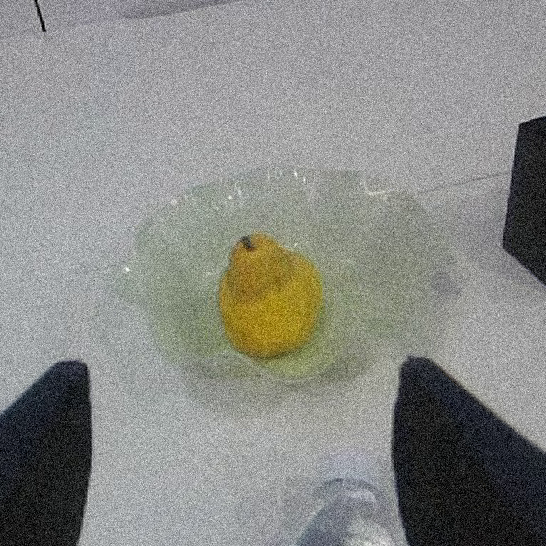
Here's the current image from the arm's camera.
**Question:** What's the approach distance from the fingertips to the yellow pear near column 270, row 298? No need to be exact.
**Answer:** around 0.28 m

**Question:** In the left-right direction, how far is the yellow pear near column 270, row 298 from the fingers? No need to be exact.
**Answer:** right 0.02 m

